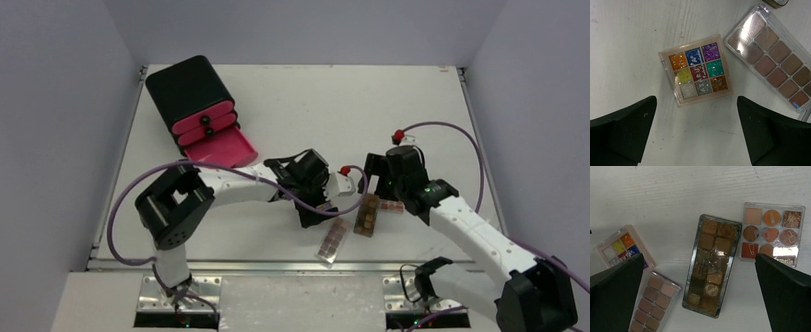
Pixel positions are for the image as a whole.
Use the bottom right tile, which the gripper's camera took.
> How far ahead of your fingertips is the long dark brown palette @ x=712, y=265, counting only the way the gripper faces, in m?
0.043 metres.
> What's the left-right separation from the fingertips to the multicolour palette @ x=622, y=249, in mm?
109 millimetres left.
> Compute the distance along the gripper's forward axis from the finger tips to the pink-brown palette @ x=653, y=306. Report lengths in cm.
1.7 centimetres.
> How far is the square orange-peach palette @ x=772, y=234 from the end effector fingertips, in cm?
10.8 centimetres.
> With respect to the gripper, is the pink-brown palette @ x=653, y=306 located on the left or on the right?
Left.
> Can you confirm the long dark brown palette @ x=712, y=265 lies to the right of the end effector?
Yes.
